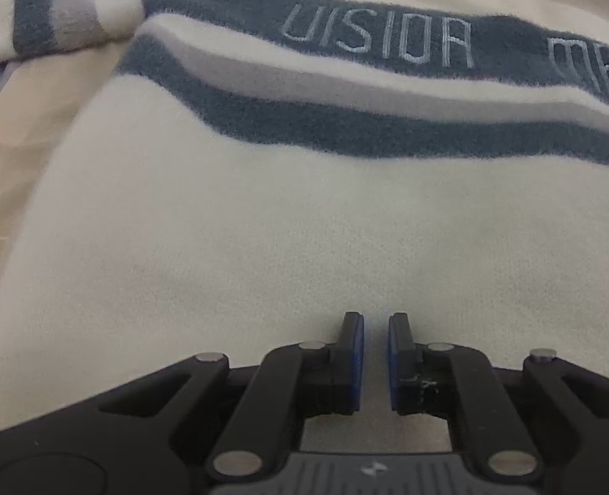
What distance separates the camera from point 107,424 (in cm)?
7.1

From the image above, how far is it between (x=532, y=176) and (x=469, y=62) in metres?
0.128

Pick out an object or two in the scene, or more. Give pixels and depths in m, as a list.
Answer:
- cream sweater (377, 212): 0.185 m

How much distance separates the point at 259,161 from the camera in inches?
8.26

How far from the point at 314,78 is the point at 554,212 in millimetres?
148

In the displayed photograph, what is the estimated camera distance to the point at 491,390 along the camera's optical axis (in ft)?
0.266

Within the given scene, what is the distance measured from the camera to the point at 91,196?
0.179 meters

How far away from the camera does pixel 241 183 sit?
0.199 metres

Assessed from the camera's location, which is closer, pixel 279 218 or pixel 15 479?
pixel 15 479

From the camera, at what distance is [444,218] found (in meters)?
0.178

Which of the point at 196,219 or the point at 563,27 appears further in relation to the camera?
the point at 563,27

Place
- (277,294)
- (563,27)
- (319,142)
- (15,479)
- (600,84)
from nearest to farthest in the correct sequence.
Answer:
(15,479) < (277,294) < (319,142) < (600,84) < (563,27)

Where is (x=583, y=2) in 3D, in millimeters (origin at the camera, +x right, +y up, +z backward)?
(267, 242, -354)

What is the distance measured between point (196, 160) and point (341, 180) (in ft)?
0.214

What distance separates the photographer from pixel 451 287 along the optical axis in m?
0.160

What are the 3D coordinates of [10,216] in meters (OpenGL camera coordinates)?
(-0.149, 0.013, -0.202)

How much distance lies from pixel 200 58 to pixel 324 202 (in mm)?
124

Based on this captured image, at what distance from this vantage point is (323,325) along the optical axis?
0.159 metres
